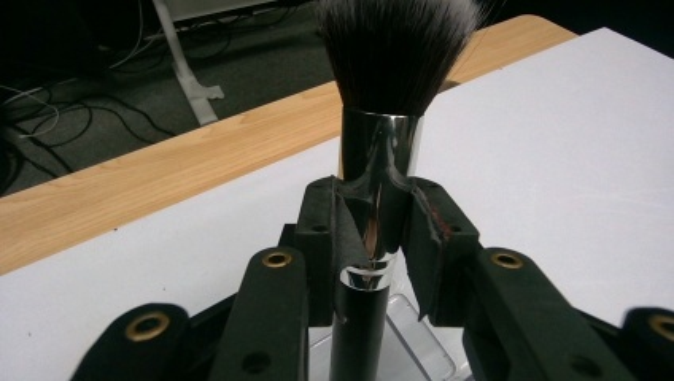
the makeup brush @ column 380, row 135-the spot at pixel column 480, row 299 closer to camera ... the spot at pixel column 480, row 299
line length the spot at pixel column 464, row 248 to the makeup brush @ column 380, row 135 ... 3 cm
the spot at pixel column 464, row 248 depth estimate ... 7 cm
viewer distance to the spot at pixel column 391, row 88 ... 9 cm
